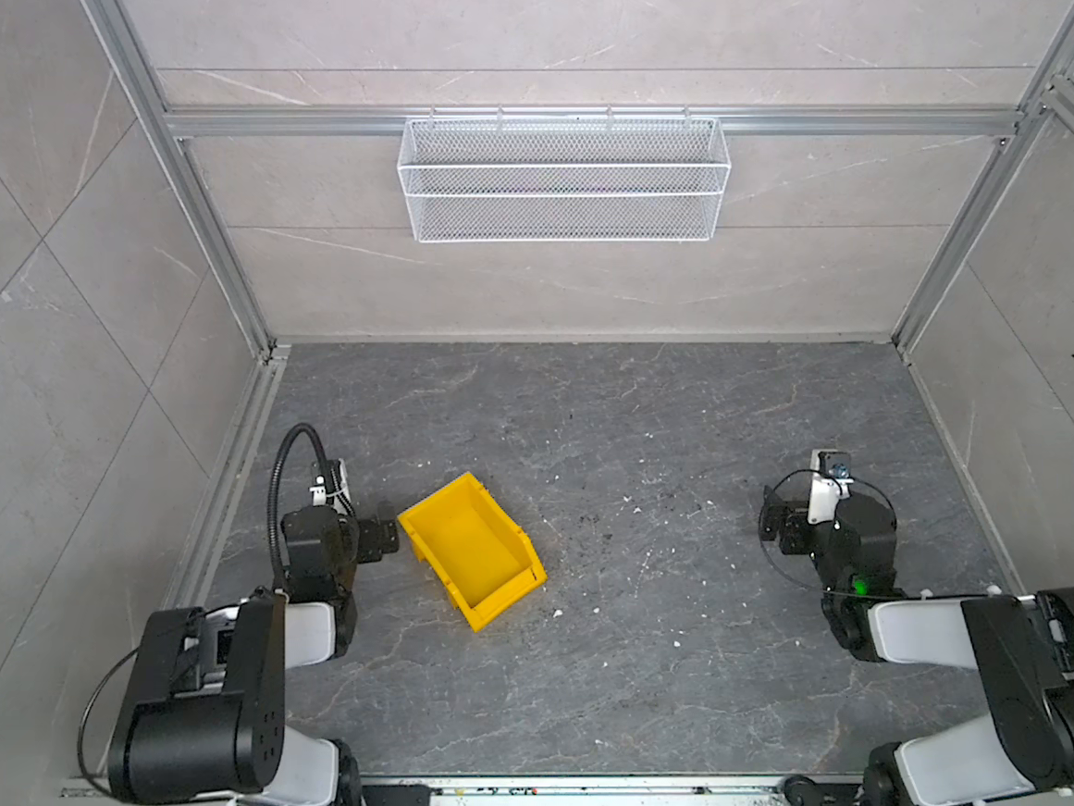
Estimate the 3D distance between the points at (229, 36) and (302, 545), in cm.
65.9
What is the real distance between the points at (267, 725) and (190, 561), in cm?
64.8
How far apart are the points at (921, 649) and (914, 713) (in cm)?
28.9
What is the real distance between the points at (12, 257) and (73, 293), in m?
0.086
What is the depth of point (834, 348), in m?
1.236
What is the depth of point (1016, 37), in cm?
87.7
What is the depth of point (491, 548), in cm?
96.0
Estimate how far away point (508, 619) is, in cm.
90.0
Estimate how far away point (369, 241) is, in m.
1.100
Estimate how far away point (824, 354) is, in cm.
122.6
